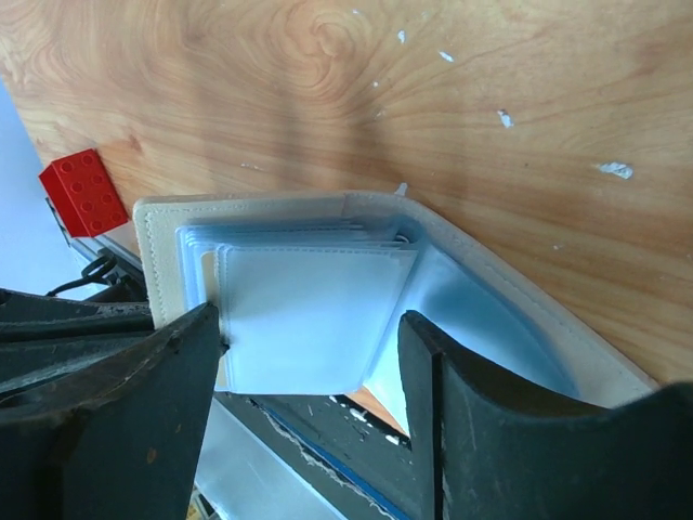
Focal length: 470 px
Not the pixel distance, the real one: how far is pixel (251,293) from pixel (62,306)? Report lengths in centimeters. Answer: 7.4 centimetres
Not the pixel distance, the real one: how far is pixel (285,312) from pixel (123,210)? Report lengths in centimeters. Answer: 27.8 centimetres
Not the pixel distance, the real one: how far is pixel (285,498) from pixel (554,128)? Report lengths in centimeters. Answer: 40.2 centimetres
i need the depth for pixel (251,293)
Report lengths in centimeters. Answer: I'd say 14.5 centimetres.
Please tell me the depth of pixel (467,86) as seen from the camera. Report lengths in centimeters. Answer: Pixel (467,86) sits about 11.3 centimetres away.
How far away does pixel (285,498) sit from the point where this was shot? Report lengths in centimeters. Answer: Its depth is about 40.9 centimetres.
